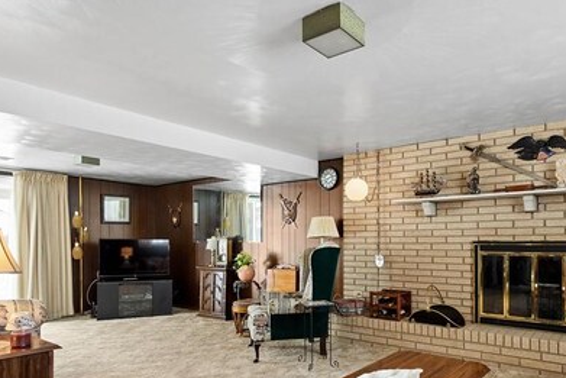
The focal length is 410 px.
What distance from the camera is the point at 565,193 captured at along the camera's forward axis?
11.7 ft

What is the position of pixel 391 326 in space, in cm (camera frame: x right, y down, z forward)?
(120, 151, 423)

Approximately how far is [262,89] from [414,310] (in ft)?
9.92

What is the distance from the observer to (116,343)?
15.2 feet

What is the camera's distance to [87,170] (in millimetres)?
6226

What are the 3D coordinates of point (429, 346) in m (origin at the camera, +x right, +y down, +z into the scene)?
(1.52, 1.63, 3.94)

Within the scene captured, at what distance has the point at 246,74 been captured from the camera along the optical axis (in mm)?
2769

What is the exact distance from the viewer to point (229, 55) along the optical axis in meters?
2.51

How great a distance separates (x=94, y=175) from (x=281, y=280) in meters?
3.63

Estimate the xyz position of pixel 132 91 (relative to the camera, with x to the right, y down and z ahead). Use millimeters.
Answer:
(-1089, -695, 3161)

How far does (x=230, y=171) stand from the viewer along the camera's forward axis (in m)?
5.29

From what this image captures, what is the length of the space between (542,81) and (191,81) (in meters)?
2.44

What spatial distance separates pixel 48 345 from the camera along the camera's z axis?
253 centimetres

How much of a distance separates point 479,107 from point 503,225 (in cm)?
133

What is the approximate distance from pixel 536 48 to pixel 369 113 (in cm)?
145

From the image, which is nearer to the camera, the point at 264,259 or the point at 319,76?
the point at 319,76

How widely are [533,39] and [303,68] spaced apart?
1.33 meters

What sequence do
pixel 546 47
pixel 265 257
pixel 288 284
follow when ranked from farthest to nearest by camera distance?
pixel 265 257 > pixel 288 284 > pixel 546 47

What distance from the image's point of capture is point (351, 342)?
4.48m

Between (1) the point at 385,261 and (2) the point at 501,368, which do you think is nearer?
(2) the point at 501,368

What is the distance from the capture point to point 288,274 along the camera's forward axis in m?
5.34

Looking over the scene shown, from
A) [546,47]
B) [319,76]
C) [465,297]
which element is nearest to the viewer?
[546,47]

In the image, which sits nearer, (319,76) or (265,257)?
(319,76)
